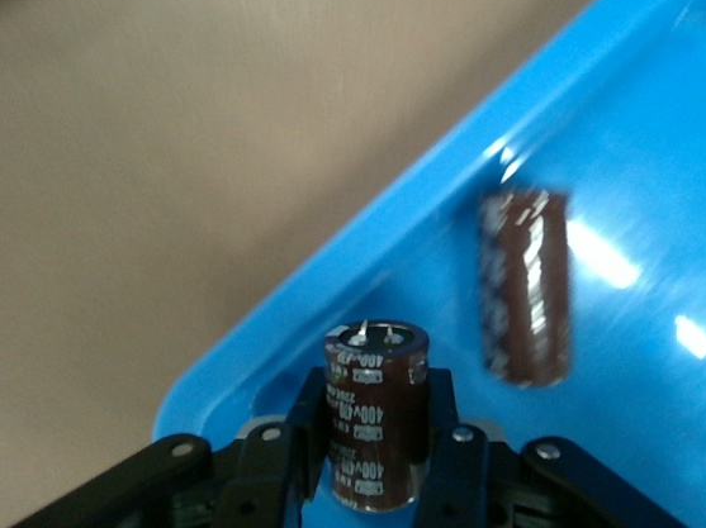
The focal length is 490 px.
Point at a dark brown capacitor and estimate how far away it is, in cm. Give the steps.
Position in the image: (375, 357)
Edges: (331, 415), (427, 415)
Size in the image = 427 - 331 = 96 px
Actual size ≈ 2.7 cm
Depth = focal length · actual size / size in the image = 490 · 2.7 / 96 = 13.8 cm
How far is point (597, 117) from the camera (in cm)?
17.5
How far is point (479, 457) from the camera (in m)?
0.11
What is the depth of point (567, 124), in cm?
17.4
